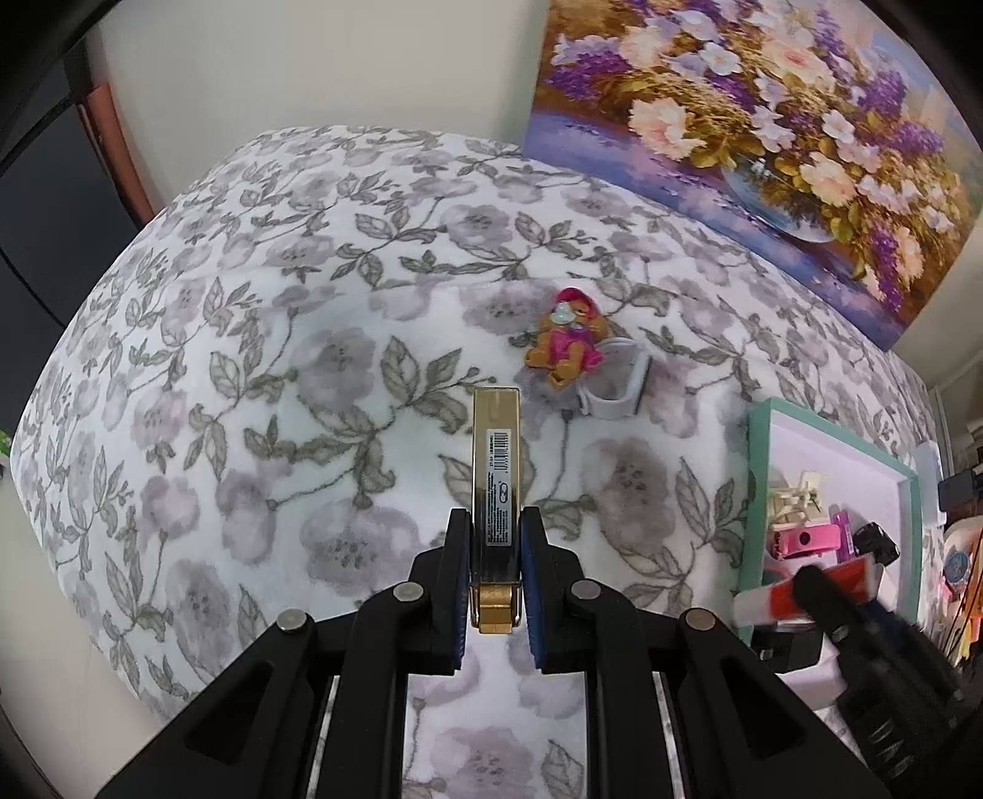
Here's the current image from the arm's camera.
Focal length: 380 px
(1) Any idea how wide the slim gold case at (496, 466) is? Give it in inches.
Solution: 0.6 inches
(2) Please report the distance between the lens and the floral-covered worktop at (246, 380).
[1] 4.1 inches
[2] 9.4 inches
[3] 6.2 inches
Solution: 2
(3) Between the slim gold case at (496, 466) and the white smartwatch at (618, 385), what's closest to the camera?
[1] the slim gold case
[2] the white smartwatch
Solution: 1
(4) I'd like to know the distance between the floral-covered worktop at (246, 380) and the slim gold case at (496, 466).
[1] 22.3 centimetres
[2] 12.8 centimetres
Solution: 1
